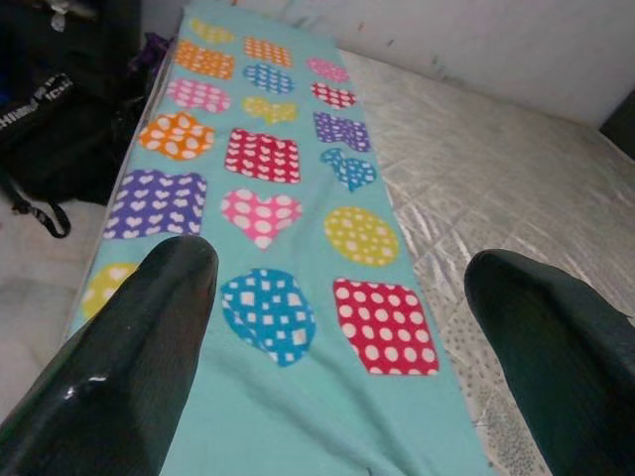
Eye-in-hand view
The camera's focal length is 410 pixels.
Operator: Please compare the surface at (182, 308) and the surface at (210, 404) and say which is nearer to the camera.
Options: the surface at (210, 404) | the surface at (182, 308)
Robot: the surface at (182, 308)
Operator: What distance separates the surface at (107, 76) from the camera?
Options: 252.6 inches | 38.5 inches | 134.9 inches | 72.1 inches
Robot: 38.5 inches
Operator: Under 9 inches from the camera, the surface at (244, 265)?
Options: No | Yes
Robot: No
